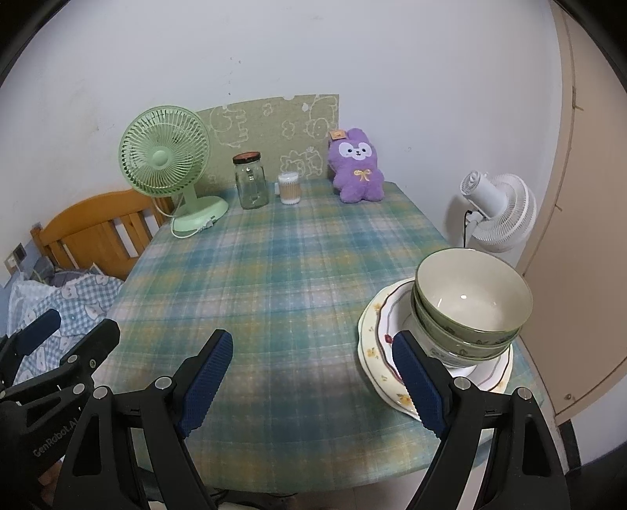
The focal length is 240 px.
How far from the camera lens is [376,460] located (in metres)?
0.183

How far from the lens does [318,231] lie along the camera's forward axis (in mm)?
501

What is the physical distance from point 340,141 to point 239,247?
1.249 ft

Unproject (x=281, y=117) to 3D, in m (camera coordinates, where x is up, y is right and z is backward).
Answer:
(0.418, -0.085, -0.571)

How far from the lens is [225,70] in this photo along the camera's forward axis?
45.2 cm

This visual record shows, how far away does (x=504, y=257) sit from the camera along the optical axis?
98.4 cm

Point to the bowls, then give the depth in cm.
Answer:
(472, 301), 22.0 cm

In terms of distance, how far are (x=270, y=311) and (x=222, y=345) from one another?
248mm

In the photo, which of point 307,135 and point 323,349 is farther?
point 307,135

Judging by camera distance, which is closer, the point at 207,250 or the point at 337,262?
the point at 337,262

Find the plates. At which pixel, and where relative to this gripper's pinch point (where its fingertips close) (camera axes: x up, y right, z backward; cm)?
(376,352), offset (-5.2, 6.7, -11.1)

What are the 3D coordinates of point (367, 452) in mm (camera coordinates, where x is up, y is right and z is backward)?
(-189, 58, -192)

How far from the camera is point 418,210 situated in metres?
0.561

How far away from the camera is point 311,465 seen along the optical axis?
0.185m

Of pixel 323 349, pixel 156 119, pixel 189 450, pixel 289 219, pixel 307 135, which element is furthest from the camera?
pixel 307 135

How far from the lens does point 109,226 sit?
67.0cm

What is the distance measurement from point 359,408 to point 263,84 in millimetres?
727

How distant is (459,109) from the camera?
1.817 feet

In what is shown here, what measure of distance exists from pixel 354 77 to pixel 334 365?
2.256 ft
